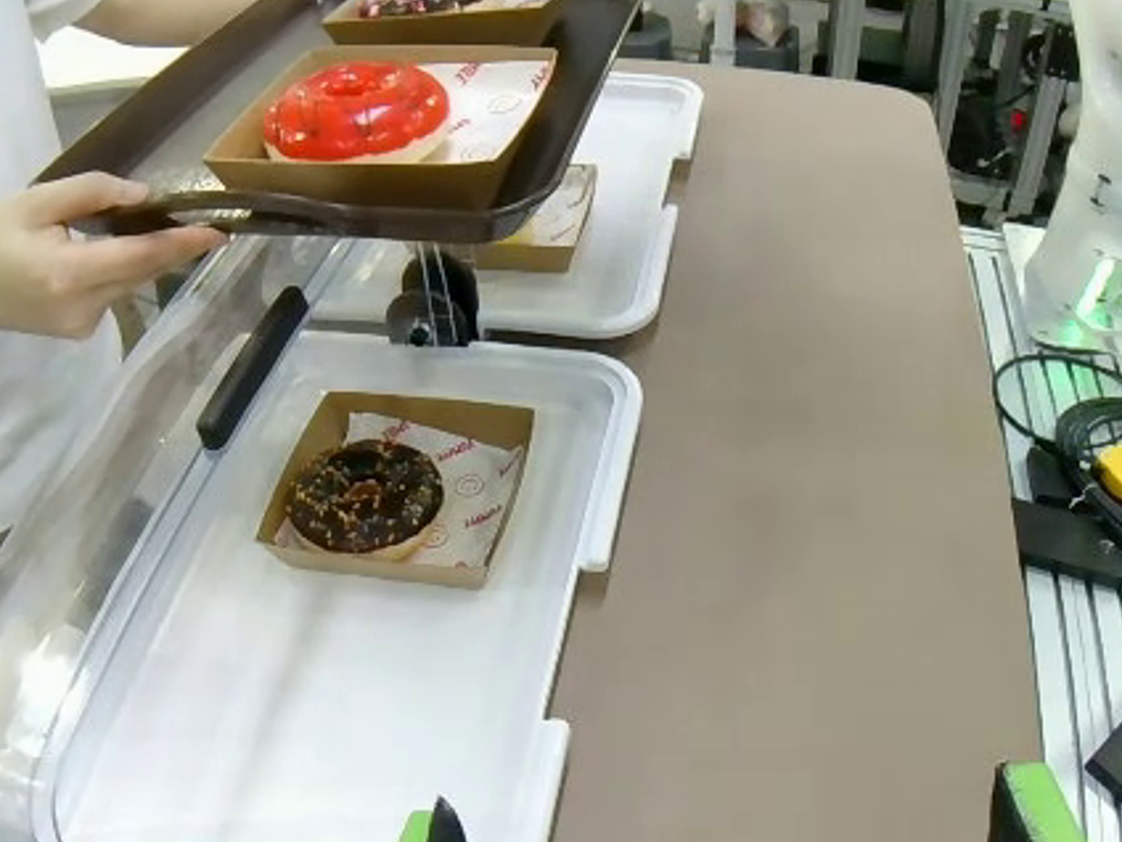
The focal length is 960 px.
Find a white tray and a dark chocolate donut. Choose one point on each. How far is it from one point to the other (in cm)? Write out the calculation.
White tray: pixel (641, 131), depth ≈ 89.9 cm
Dark chocolate donut: pixel (366, 496), depth ≈ 55.1 cm
Difference in the image plane ≈ 41.0 cm
Depth difference = 89.9 - 55.1 = 34.8 cm
Straight-line distance = √(difference in the image plane² + depth difference²) = √(41.0² + 34.8²) = 53.8 cm
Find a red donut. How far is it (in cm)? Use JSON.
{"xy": [377, 112], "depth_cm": 40.7}
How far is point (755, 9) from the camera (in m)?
2.41
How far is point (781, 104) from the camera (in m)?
0.98
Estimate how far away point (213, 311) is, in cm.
41.7
